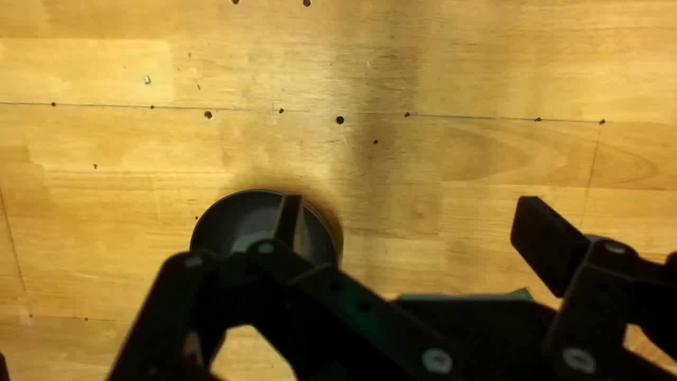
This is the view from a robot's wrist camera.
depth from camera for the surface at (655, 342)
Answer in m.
0.115 metres
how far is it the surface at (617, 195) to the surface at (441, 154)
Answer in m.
0.203 metres
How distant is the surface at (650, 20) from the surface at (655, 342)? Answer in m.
0.425 metres
